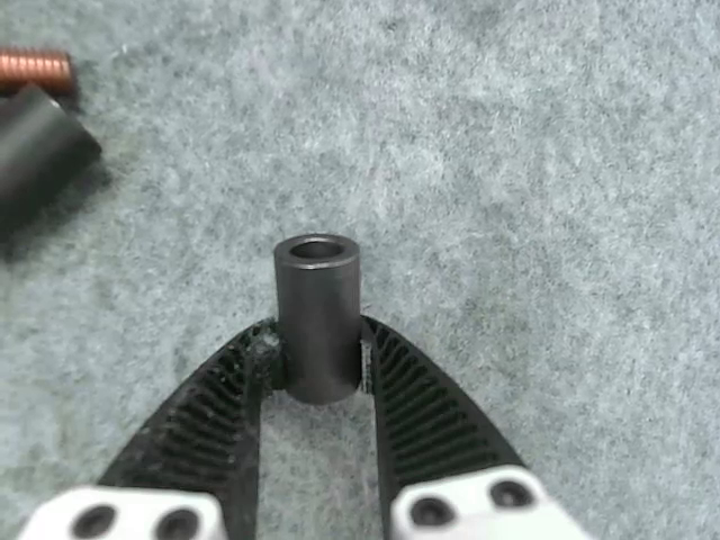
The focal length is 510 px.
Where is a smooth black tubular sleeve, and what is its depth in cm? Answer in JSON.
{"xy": [316, 264], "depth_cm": 10.5}
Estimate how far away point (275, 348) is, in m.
0.12
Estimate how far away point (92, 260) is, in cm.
11.6
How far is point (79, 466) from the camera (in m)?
0.12
